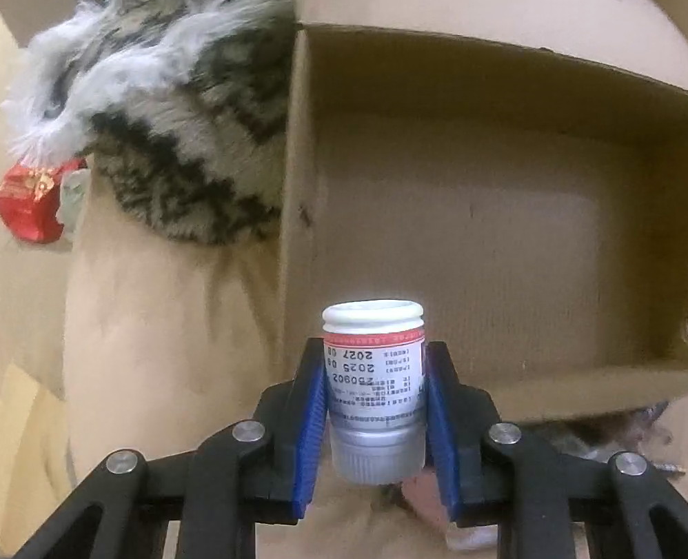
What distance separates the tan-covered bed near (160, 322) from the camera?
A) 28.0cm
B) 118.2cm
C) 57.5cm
A
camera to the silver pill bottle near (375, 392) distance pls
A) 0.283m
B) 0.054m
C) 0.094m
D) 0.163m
C
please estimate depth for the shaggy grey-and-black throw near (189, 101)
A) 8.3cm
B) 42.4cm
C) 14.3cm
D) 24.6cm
D
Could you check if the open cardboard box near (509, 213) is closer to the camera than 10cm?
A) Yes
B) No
B
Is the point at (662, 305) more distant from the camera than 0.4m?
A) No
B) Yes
A
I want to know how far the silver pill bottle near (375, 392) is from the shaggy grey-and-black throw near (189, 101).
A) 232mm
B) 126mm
A
